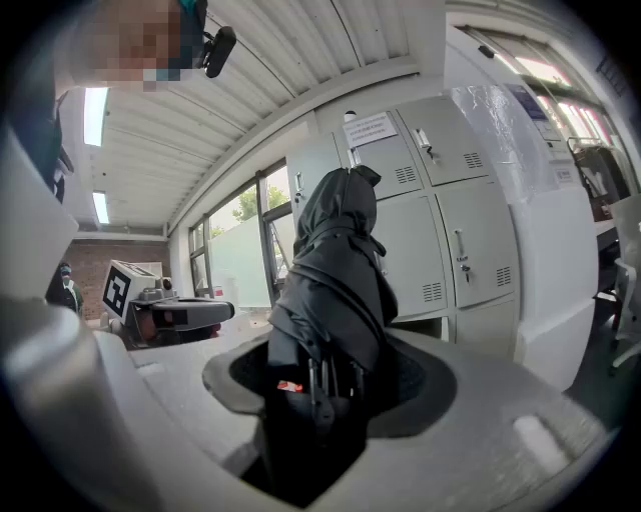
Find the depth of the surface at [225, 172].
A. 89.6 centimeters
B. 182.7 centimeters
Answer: B
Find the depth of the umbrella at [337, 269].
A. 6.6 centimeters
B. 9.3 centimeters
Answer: B
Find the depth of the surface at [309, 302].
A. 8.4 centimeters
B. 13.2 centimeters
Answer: A
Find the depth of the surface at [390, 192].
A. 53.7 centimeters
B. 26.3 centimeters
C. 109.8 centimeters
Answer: A
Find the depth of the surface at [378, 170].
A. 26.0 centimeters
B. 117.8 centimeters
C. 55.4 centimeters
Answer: C
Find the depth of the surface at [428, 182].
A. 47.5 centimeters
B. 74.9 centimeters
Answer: A
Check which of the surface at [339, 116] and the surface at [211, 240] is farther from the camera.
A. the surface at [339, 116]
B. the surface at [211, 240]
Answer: B
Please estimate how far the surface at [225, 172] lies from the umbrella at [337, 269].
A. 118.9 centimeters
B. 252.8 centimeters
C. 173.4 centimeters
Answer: B
